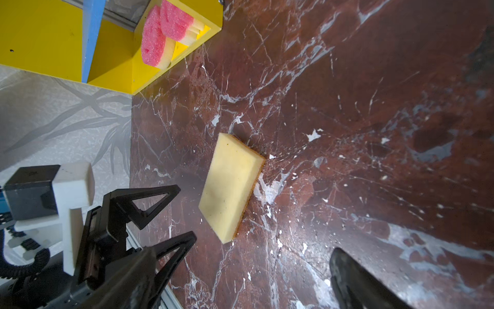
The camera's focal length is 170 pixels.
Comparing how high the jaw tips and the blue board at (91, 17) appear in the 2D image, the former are lower.
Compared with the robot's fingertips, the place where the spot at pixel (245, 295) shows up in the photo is lower.
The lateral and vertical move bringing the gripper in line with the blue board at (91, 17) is 212 millimeters left and 142 millimeters up.
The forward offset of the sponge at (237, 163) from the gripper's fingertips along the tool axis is 118 millimeters.
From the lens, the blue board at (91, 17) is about 252 millimeters away.
